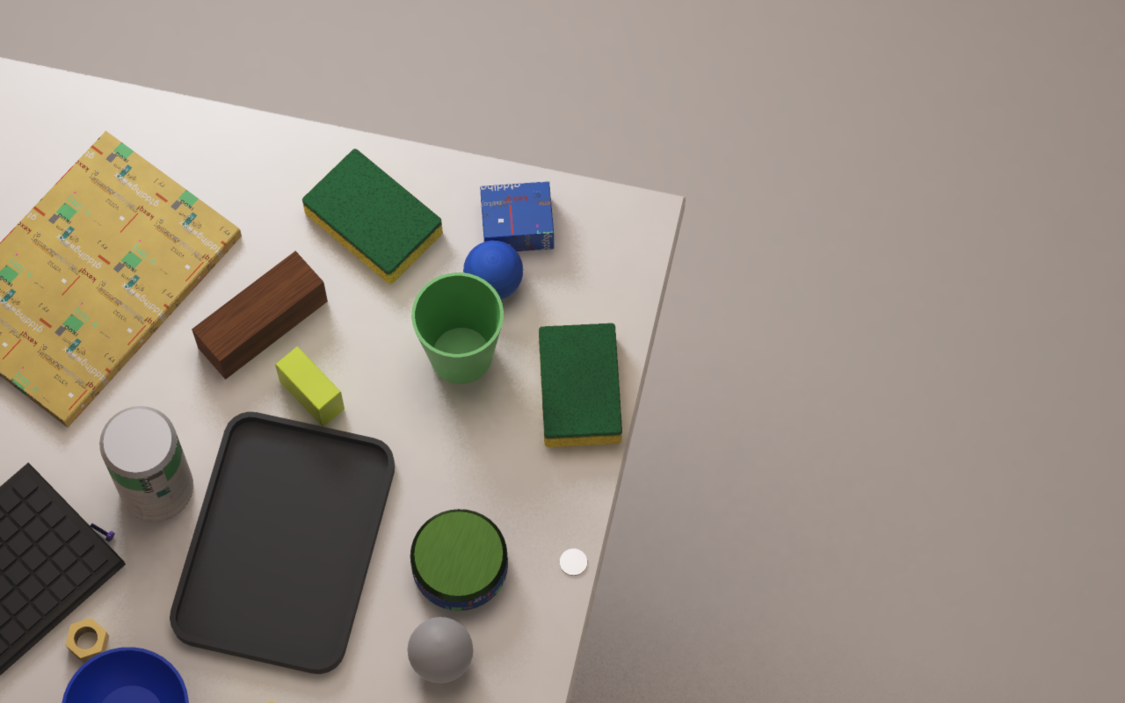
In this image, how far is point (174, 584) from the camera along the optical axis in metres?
2.406

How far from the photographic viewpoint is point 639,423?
3130mm

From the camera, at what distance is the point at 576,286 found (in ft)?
8.251

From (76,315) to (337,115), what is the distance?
0.851m

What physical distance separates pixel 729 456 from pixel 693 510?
79mm

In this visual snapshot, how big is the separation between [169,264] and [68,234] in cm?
9.9

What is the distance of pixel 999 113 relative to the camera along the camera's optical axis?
10.766 ft

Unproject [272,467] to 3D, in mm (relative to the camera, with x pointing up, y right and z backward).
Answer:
(-104, -260, -2444)

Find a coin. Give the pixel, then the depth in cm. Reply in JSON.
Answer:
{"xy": [573, 561], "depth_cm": 241.1}

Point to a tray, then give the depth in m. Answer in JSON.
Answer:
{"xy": [283, 542], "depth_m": 2.417}

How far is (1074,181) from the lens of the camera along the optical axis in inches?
127.83

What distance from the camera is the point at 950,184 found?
324.6 cm

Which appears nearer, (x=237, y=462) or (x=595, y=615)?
(x=237, y=462)

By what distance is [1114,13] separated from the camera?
3.334 meters

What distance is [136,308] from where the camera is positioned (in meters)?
2.489

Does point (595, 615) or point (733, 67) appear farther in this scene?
point (733, 67)

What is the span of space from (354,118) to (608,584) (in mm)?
659

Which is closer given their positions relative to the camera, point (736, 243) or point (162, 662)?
point (162, 662)

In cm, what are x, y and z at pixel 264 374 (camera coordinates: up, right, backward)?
(-2.1, -27.1, -248.2)
